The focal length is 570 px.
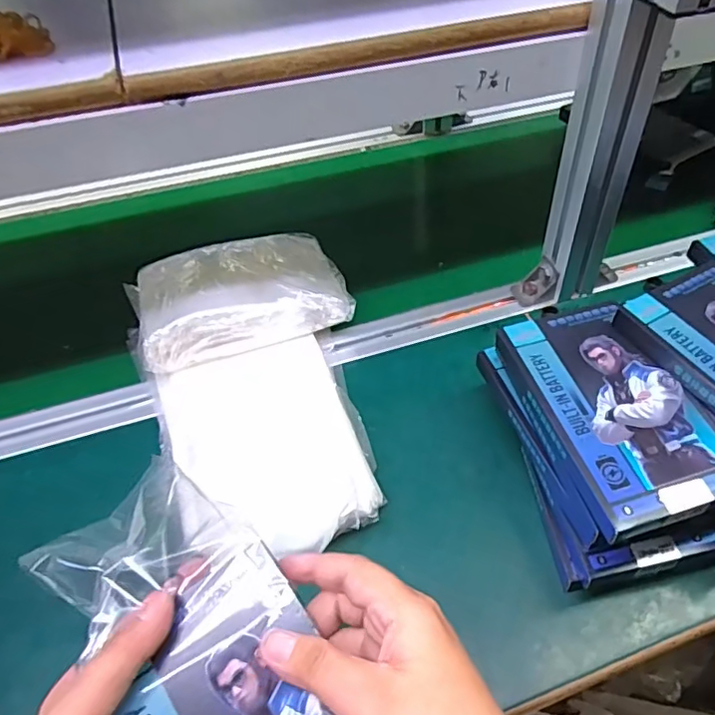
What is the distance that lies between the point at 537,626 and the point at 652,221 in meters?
0.464

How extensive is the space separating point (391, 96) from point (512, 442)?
0.610 meters

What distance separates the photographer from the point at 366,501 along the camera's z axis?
377 millimetres

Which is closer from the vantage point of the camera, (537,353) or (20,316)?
(537,353)

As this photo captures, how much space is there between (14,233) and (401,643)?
2.601ft

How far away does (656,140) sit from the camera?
0.647 meters

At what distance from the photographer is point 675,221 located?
59.7 centimetres

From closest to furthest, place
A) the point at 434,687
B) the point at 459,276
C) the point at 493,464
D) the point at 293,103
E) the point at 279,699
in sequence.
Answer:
1. the point at 434,687
2. the point at 279,699
3. the point at 493,464
4. the point at 459,276
5. the point at 293,103

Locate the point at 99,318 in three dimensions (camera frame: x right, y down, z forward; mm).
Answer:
(-461, -64, 1098)

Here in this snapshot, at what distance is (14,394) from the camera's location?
60.2 cm

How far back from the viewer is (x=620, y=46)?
0.369m

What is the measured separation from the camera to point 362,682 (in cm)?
22.0

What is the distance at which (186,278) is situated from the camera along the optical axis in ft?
1.683

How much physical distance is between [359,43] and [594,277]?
0.976 feet

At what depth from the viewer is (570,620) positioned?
13.24 inches

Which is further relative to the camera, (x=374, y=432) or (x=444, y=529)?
(x=374, y=432)

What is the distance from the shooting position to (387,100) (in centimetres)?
84.7

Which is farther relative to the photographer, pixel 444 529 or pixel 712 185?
pixel 712 185

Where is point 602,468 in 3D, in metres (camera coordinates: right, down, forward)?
(0.145, 0.065, 0.313)

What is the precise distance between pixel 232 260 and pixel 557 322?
293mm

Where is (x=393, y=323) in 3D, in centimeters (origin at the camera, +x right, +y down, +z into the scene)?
(3.7, -3.0, 53.6)

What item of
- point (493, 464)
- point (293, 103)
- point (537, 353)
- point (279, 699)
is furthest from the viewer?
point (293, 103)

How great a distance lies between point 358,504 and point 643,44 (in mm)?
352
